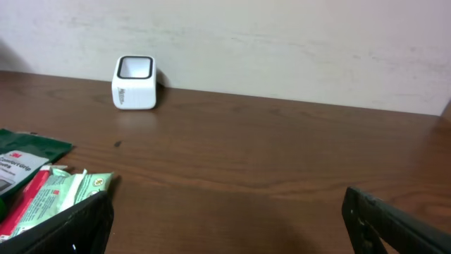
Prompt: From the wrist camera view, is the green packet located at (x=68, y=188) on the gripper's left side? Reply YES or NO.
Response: YES

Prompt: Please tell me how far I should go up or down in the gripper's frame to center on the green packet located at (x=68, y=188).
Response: down 10.8 centimeters

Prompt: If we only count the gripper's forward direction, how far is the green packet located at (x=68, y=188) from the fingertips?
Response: 14.1 centimeters

